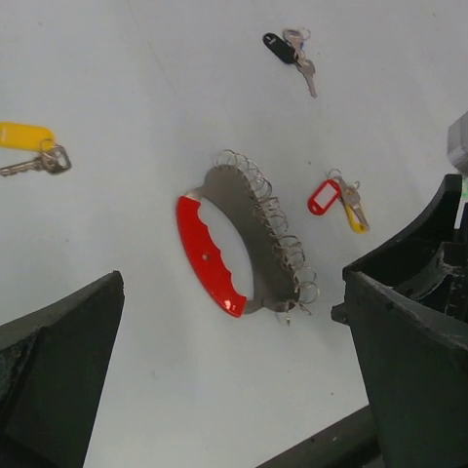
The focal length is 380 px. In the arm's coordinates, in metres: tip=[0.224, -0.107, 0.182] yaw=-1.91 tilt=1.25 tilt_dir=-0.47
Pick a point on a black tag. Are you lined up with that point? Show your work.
Black tag: pixel (282, 49)
Going straight down, the gripper lands at: (156, 328)
Offset right in the image ≈ 0.123 m
Offset up in the image ≈ 0.320 m
Image right, in the arm's axes = (cos(yaw), sin(yaw)) = (cos(-1.91), sin(-1.91)) = (-0.333, -0.943)
Image up, in the arm's axes = (-sin(yaw), cos(yaw)) = (0.943, -0.333)
Move = offset right · image right + offset up · image up = 0.123 · (-0.333, -0.943) + 0.320 · (0.943, -0.333) = (0.261, -0.223) m
Goal = tip + move = (0.224, -0.107) + (0.261, -0.223) = (0.485, -0.330) m
Distance to move = √(0.261² + (-0.223)²) = 0.343 m
Lined up (within 0.02 m)? 0.343 ≥ 0.02, so no
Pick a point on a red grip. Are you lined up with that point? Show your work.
Red grip: pixel (201, 251)
Going straight down, the gripper lands at: (156, 328)
Offset right in the image ≈ 0.034 m
Offset up in the image ≈ 0.066 m
Image right, in the arm's axes = (cos(yaw), sin(yaw)) = (cos(-1.91), sin(-1.91)) = (-0.333, -0.943)
Image up, in the arm's axes = (-sin(yaw), cos(yaw)) = (0.943, -0.333)
Move = offset right · image right + offset up · image up = 0.034 · (-0.333, -0.943) + 0.066 · (0.943, -0.333) = (0.051, -0.054) m
Goal = tip + move = (0.224, -0.107) + (0.051, -0.054) = (0.275, -0.161) m
Distance to move = √(0.051² + (-0.054)²) = 0.074 m
Lined up (within 0.02 m)? 0.074 ≥ 0.02, so no
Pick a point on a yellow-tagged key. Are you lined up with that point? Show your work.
Yellow-tagged key: pixel (2, 134)
Going straight down, the gripper lands at: (156, 328)
Offset right in the image ≈ -0.133 m
Offset up in the image ≈ 0.143 m
Image right, in the arm's axes = (cos(yaw), sin(yaw)) = (cos(-1.91), sin(-1.91)) = (-0.333, -0.943)
Image up, in the arm's axes = (-sin(yaw), cos(yaw)) = (0.943, -0.333)
Move = offset right · image right + offset up · image up = -0.133 · (-0.333, -0.943) + 0.143 · (0.943, -0.333) = (0.179, 0.078) m
Goal = tip + move = (0.224, -0.107) + (0.179, 0.078) = (0.403, -0.029) m
Distance to move = √(0.179² + 0.078²) = 0.195 m
Lined up (within 0.02 m)? 0.195 ≥ 0.02, so no
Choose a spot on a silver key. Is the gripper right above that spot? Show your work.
Silver key: pixel (307, 68)
Going straight down, the gripper lands at: (156, 328)
Offset right in the image ≈ 0.158 m
Offset up in the image ≈ 0.307 m
Image right, in the arm's axes = (cos(yaw), sin(yaw)) = (cos(-1.91), sin(-1.91)) = (-0.333, -0.943)
Image up, in the arm's axes = (-sin(yaw), cos(yaw)) = (0.943, -0.333)
Move = offset right · image right + offset up · image up = 0.158 · (-0.333, -0.943) + 0.307 · (0.943, -0.333) = (0.237, -0.251) m
Goal = tip + move = (0.224, -0.107) + (0.237, -0.251) = (0.461, -0.358) m
Distance to move = √(0.237² + (-0.251)²) = 0.345 m
Lined up (within 0.02 m)? 0.345 ≥ 0.02, so no
